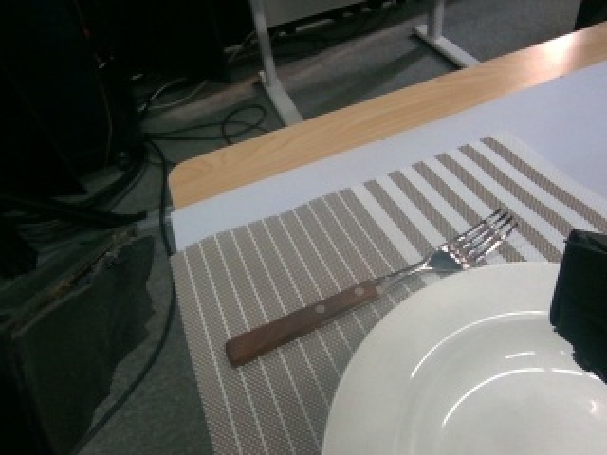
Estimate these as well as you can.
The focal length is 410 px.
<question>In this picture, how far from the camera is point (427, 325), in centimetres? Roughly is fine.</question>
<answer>21 centimetres</answer>
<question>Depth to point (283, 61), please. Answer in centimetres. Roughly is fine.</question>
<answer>181 centimetres</answer>
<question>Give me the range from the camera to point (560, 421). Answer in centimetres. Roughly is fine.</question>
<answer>19 centimetres</answer>
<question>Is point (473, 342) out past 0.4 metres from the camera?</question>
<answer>no</answer>
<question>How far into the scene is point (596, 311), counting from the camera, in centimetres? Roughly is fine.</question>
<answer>8 centimetres</answer>
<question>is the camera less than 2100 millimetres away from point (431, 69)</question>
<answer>yes</answer>
